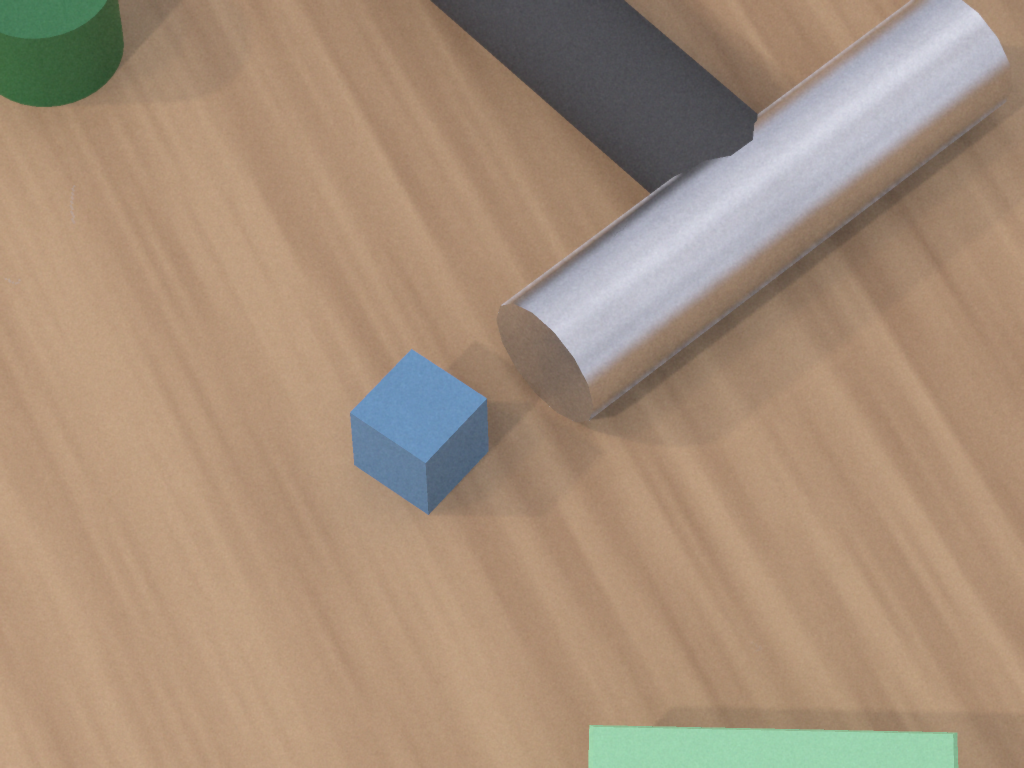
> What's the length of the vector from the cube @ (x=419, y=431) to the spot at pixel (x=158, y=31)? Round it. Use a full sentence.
Measured point to point, the cube @ (x=419, y=431) and the spot at pixel (x=158, y=31) are 5 inches apart.
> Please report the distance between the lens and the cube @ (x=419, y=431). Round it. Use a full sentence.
Looking through the camera, the cube @ (x=419, y=431) is about 32 inches away.
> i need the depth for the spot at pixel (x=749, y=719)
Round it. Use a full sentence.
The distance from the camera to the spot at pixel (x=749, y=719) is 31 inches.
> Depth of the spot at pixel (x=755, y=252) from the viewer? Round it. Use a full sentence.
The spot at pixel (x=755, y=252) has a depth from the camera of 32 inches.
